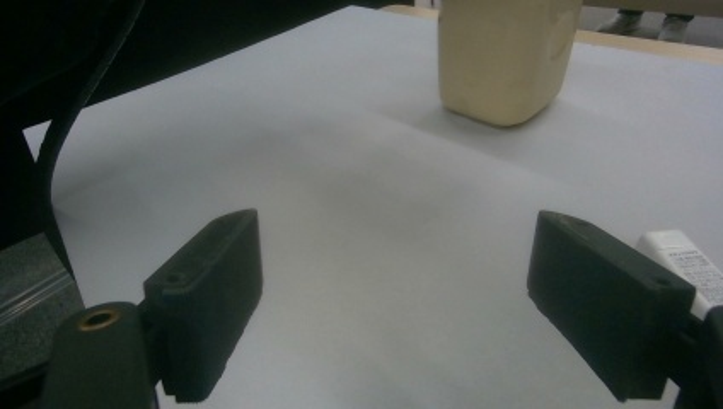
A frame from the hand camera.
Say which is nearer to the lens: the cream square cup seen at (502,58) or the white marker seen at (681,256). Use a full sentence.
Of the cream square cup seen at (502,58) and the white marker seen at (681,256), the camera is closer to the white marker.
Give the depth of the point at (674,67) relative to the camera. Use a full sentence.
The range from the camera to the point at (674,67) is 13.3 inches.
distance from camera to the point at (300,329)? Use a full sentence.
The distance from the camera to the point at (300,329) is 7.5 inches.
What's the camera's distance to the point at (191,150)? Use a full sentence.
The depth at the point at (191,150) is 13.3 inches.
Depth reading at the point at (374,80)? Use a full sentence.
Looking through the camera, the point at (374,80) is about 15.6 inches away.
I want the one farther from the camera, the point at (254,152) or the point at (176,331). Use a full sentence.
Ranking the point at (254,152) and the point at (176,331) by depth, the farther comes out as the point at (254,152).
Report the depth value at the point at (265,249). Use a full sentence.
Relative to the camera, the point at (265,249) sits at a depth of 9.3 inches.
